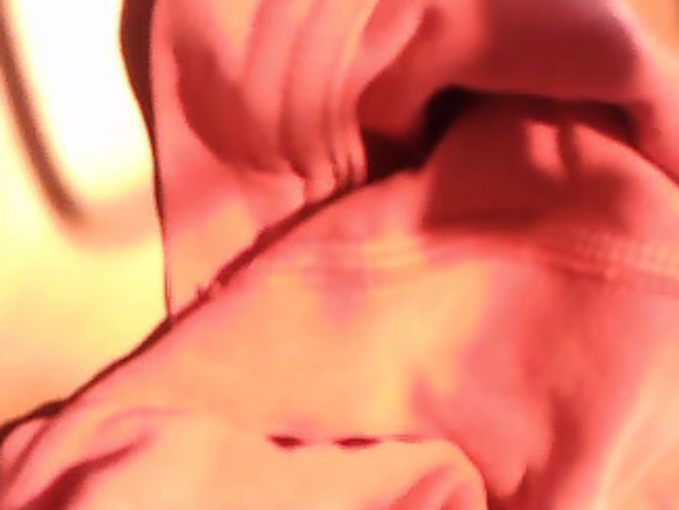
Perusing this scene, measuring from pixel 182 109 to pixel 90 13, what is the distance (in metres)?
0.02

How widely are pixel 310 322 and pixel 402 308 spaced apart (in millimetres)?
12

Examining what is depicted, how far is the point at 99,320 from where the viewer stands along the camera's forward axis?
12.6 cm

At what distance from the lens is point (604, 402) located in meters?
0.12

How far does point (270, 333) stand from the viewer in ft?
0.40

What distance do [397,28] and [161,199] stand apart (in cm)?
3.8

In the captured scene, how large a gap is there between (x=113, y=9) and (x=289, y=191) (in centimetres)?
3.2

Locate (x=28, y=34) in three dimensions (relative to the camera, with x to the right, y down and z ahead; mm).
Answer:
(-38, -27, 119)

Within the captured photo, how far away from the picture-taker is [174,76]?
0.12 meters

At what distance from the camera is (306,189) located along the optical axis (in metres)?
0.13

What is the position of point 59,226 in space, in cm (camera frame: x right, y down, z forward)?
(-3.6, -0.4, 12.2)

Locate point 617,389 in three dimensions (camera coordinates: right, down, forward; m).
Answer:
(0.036, 0.018, 0.123)

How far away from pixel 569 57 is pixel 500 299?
3.1 centimetres

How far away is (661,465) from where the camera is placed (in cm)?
13.9

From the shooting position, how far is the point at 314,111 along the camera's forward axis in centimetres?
12.2

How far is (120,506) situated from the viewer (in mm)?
105

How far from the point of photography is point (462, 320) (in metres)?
0.12
